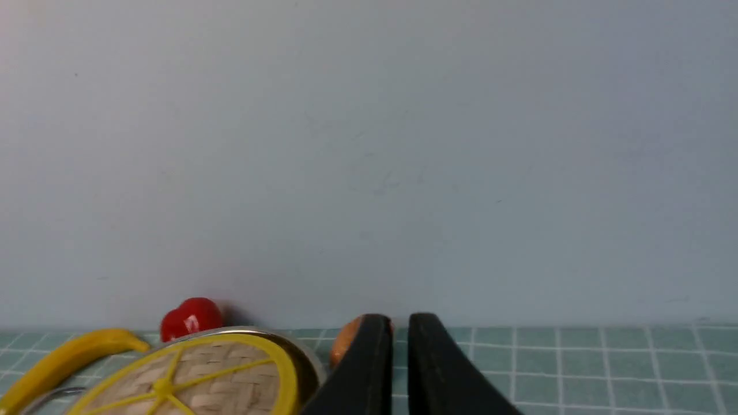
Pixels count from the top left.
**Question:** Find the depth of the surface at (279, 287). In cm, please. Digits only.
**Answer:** 61.3

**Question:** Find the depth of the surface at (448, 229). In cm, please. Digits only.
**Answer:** 52.3

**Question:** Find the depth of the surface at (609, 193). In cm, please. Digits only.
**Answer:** 47.7

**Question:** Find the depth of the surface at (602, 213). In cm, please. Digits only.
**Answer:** 48.7

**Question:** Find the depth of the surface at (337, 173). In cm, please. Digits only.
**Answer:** 51.6

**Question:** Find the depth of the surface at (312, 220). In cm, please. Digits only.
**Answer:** 55.0

